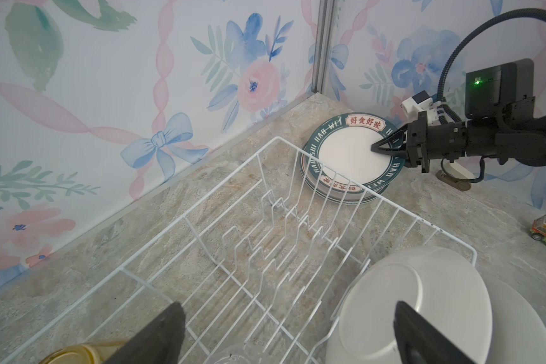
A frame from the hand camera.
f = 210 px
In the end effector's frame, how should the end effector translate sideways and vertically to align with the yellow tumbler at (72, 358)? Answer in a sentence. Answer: The gripper should go 20.2 cm left and 13.2 cm down.
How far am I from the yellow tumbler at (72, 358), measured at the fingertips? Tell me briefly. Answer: 24.7 cm in a straight line.
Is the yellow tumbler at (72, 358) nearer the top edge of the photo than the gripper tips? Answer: No.
